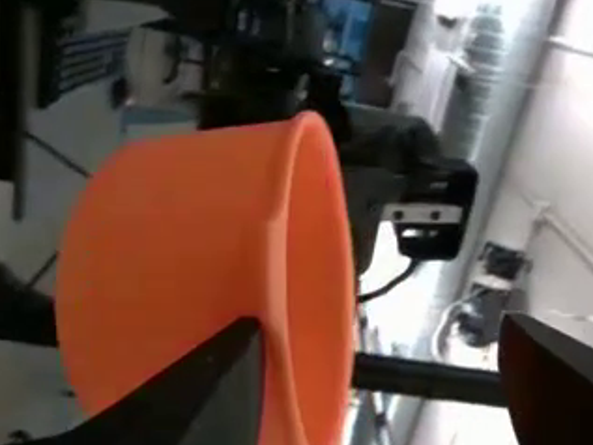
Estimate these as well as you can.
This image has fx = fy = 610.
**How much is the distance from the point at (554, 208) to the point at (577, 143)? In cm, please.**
41.0 centimetres.

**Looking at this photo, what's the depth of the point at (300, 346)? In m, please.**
0.186 metres.

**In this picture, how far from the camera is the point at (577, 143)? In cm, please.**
348.4 centimetres.

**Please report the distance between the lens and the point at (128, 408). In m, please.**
0.067 metres.

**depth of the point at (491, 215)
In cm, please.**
425.9 centimetres.

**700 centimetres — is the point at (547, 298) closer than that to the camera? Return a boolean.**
True

